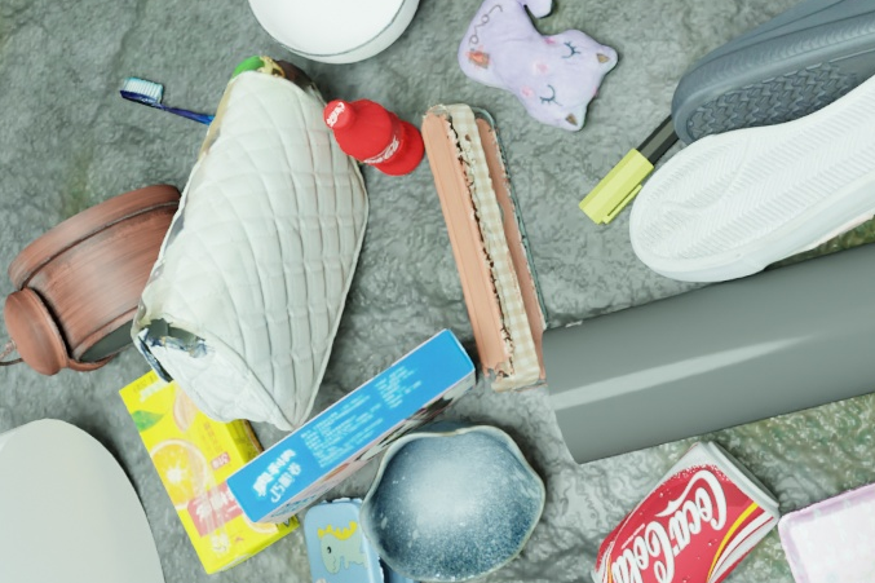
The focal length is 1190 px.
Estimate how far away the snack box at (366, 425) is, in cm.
70.9
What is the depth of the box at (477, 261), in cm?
75.1
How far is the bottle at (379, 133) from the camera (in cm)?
72.6
